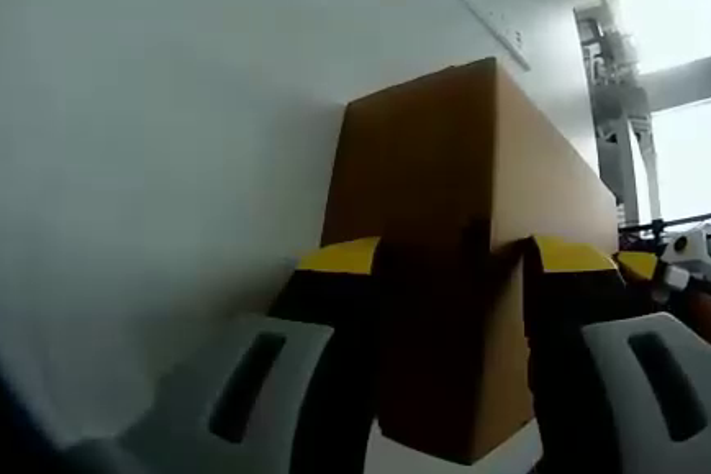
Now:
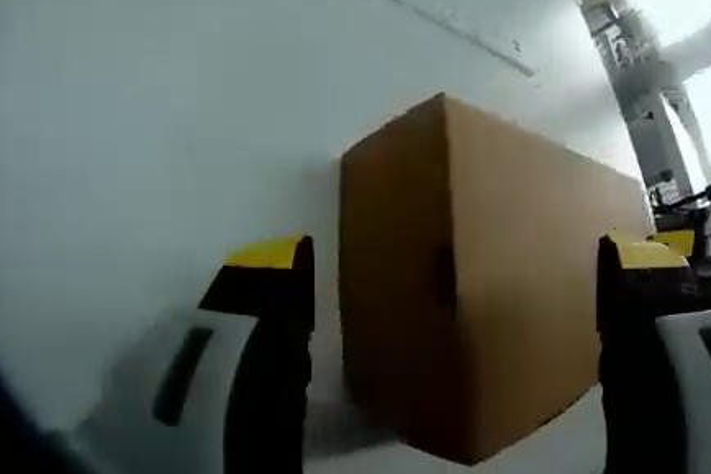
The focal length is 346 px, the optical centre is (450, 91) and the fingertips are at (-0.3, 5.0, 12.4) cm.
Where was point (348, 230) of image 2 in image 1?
[341, 183]
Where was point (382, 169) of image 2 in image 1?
[403, 123]
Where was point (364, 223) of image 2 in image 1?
[367, 177]
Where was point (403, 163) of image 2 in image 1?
[434, 120]
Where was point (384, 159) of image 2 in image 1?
[408, 113]
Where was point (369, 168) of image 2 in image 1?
[384, 119]
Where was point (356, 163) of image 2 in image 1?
[367, 112]
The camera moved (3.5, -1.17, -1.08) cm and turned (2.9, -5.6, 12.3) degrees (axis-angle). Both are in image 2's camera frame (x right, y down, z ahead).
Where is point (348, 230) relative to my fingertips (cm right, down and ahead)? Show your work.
Same point in image 1: (341, 183)
Lens distortion: too large to triangulate
Estimated depth ≈ 18.8 cm
Right of the camera ≈ -6.1 cm
Down from the camera ≈ 8.3 cm
From the fingertips = (right, down, depth) − fingertips = (-6.1, 8.3, 18.8) − (-0.3, 5.0, 12.4) = (-5.8, 3.3, 6.4) cm
Between the fingers? no
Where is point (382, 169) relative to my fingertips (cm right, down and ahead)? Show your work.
Same point in image 1: (403, 123)
Lens distortion: small
With the camera's turn undone = (403, 123) rotated by (-2.9, 5.6, -12.3) degrees = (446, 146)
Disparity in x = 446 − 382 = 64 px
Pixels from centre = 446 − 450 = -4 px
Depth = (focal length × move right − pixels from centre × move ahead) ÷ disparity = (346 × 3.5 − (-4) × (-1.08)) ÷ 64 = (1211 − 4.32) ÷ 64 = 1206.68 ÷ 64 = 18.9 cm
Right of the camera ≈ -3.8 cm
Down from the camera ≈ 4.4 cm
From the fingertips = (right, down, depth) − fingertips = (-3.8, 4.4, 18.9) − (-0.3, 5.0, 12.4) = (-3.5, -0.6, 6.5) cm
Between the fingers? no
